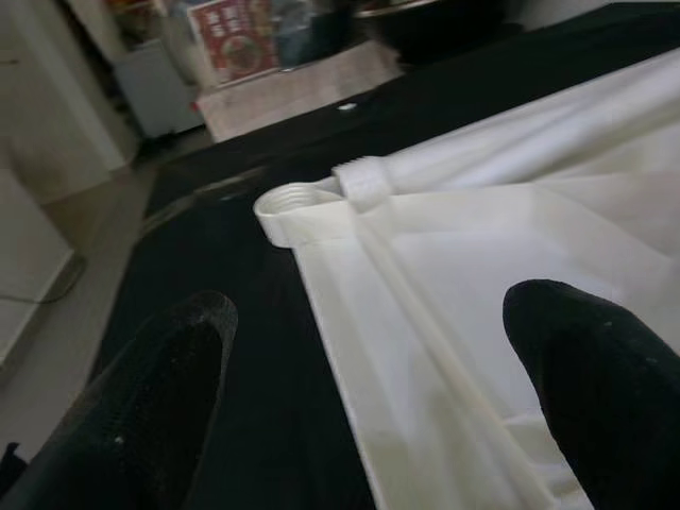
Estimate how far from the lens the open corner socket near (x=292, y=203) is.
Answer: approximately 0.355m
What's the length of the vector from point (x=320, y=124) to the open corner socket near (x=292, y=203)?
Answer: approximately 0.294m
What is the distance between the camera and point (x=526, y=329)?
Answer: approximately 0.090m
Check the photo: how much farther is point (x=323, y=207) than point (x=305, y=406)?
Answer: approximately 0.112m
